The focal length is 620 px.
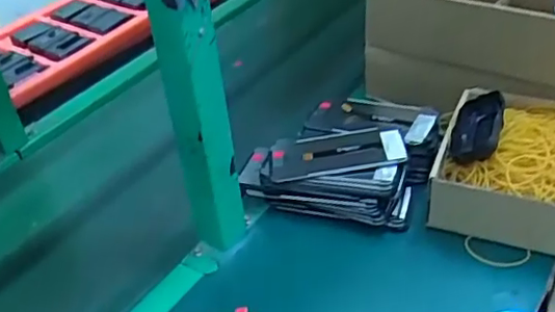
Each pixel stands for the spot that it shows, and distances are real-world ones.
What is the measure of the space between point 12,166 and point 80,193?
150 mm

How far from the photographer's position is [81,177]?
1.008 m

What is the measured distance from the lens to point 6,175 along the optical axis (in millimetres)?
873

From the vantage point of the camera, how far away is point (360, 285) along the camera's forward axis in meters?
0.667

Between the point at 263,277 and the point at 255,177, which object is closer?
the point at 263,277

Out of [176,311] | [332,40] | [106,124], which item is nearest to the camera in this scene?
[176,311]

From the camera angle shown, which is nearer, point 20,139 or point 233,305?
point 233,305

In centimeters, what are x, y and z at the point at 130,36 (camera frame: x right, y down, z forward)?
(-26.4, -21.3, 111.4)

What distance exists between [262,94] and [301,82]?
0.239ft

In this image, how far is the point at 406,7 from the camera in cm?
89.8

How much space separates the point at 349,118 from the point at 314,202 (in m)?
0.144

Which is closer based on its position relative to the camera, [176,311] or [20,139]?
[176,311]

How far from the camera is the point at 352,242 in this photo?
70.4cm

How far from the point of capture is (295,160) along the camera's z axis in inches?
29.19

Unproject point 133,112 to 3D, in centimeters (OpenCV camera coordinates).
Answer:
(-23.7, -7.1, 102.2)

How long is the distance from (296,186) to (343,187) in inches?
2.09

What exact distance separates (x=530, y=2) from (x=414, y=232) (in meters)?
0.377

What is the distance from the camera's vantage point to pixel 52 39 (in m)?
1.064

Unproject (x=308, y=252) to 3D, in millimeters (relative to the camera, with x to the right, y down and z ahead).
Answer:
(34, 107, 699)

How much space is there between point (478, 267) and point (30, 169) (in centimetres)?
64.5

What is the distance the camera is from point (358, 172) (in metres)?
0.712

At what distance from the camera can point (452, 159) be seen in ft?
2.260

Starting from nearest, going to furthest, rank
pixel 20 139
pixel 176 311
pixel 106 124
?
1. pixel 176 311
2. pixel 20 139
3. pixel 106 124
